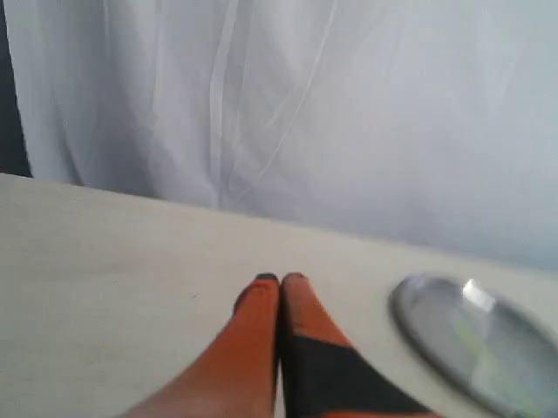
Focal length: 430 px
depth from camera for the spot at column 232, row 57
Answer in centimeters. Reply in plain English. The range from the camera to the spot at column 232, row 57 is 73.5 centimetres.
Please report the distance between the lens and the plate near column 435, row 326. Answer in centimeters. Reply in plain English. The plate near column 435, row 326 sits 55.2 centimetres from the camera.
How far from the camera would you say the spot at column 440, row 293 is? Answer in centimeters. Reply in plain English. In this image, the depth of the spot at column 440, row 293 is roughly 64.1 centimetres.
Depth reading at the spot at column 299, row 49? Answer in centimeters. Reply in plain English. Measured from the camera, the spot at column 299, row 49 is 74.5 centimetres away.
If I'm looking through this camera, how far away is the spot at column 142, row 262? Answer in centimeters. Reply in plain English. From the lens, the spot at column 142, row 262 is about 52.7 centimetres away.
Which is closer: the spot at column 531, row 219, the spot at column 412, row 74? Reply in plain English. Of the spot at column 531, row 219 and the spot at column 412, row 74, the shallower in depth is the spot at column 412, row 74.
